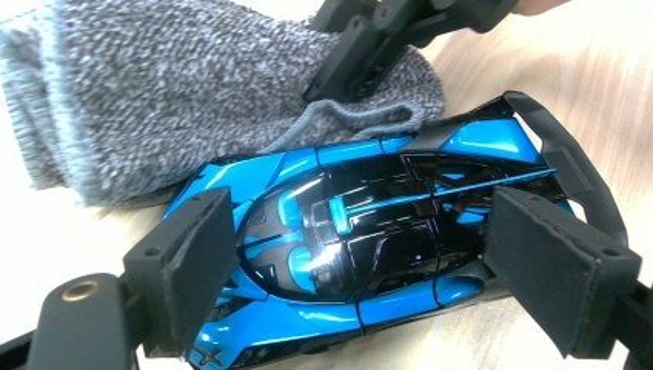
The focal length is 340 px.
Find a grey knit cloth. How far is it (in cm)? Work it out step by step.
Location: (193, 93)
Endpoints: (6, 103), (442, 103)
Apparent span = 442 - 6 = 436 px
Physical span: about 14.8 cm
Depth = focal length * physical span / apparent span = 340 * 14.8 / 436 = 11.5 cm
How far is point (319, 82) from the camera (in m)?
0.126
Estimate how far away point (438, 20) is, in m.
0.100
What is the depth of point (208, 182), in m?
0.112
